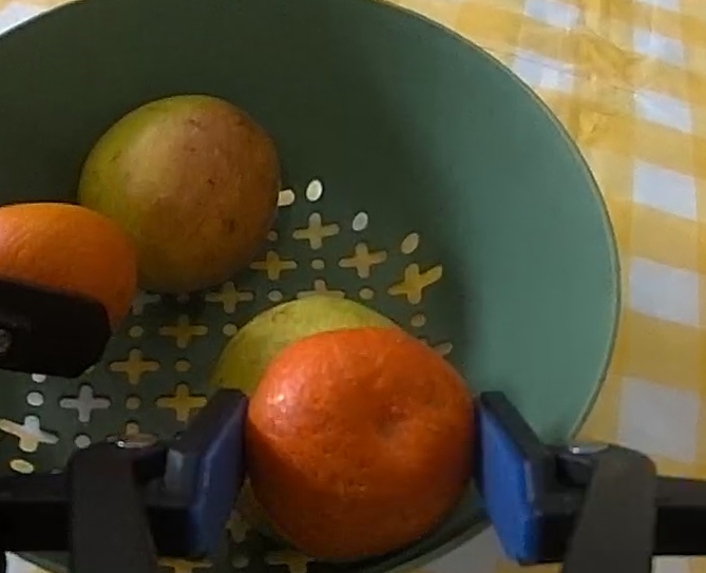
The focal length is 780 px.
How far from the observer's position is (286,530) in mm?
132

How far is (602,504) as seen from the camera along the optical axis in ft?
0.275

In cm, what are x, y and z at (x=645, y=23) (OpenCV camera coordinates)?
(16.2, -14.3, 39.9)

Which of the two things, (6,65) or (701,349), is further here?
(701,349)

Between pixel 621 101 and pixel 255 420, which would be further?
pixel 621 101

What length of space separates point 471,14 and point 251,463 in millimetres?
311

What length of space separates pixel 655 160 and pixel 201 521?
29.4cm

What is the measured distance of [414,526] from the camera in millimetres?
129

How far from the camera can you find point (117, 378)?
24.6cm

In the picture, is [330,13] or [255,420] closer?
[255,420]

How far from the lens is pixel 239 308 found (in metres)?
0.267

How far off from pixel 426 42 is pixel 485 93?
26 mm

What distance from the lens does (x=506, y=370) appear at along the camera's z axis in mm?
223

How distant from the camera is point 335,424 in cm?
12.7

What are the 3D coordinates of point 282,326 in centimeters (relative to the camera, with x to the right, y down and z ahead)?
(-1.8, 1.0, 19.8)

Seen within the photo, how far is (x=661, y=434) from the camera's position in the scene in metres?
0.253

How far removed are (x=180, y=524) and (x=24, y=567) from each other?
0.460 feet
